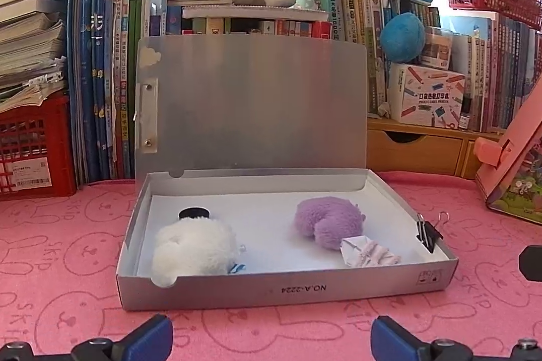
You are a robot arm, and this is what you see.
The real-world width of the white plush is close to 2.8in.
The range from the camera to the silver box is 11.6in.
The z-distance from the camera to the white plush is 11.6in.
